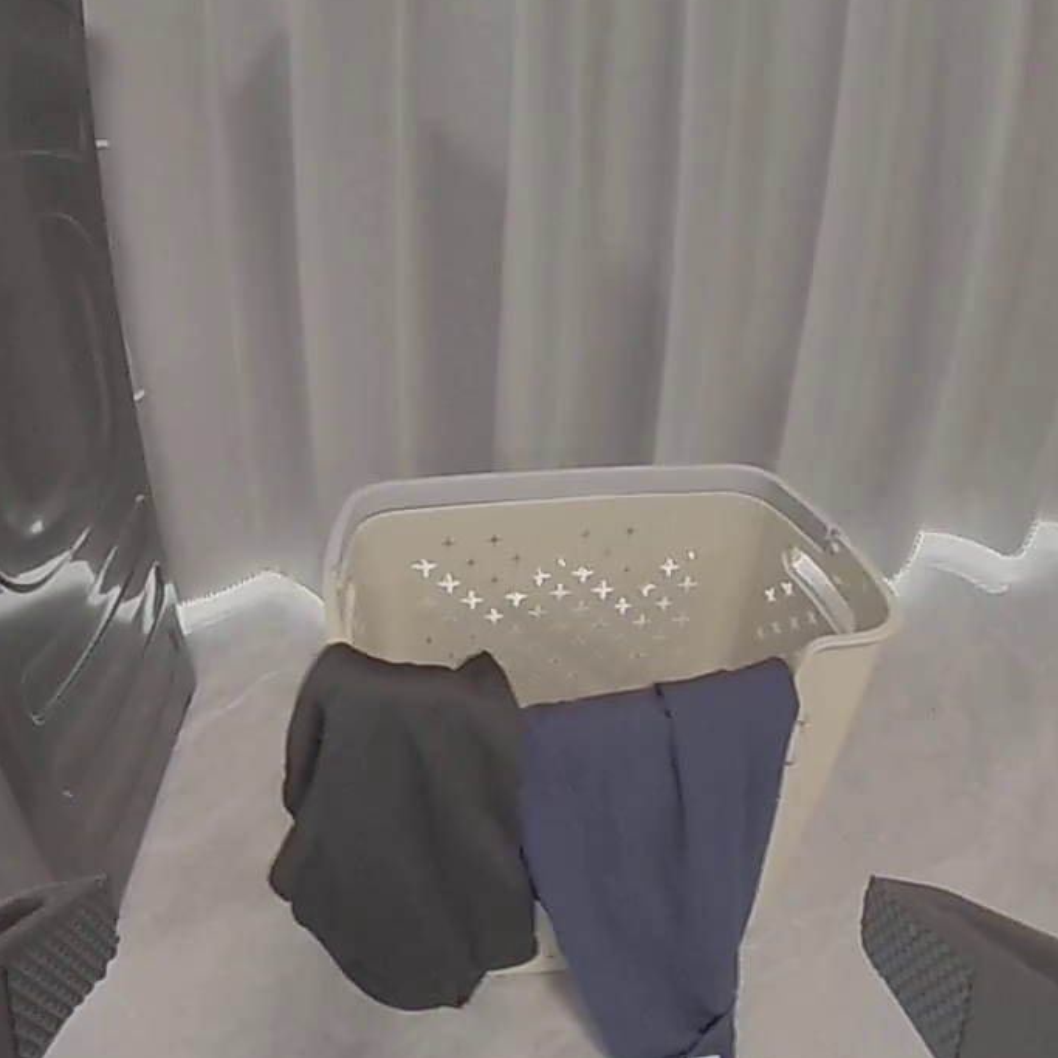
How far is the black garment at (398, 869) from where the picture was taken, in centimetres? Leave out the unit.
45.4
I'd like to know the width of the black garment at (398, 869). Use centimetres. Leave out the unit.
13.3
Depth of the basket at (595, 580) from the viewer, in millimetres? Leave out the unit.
715
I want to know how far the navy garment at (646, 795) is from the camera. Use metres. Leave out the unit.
0.456
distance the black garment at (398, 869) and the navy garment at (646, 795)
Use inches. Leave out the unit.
6.1
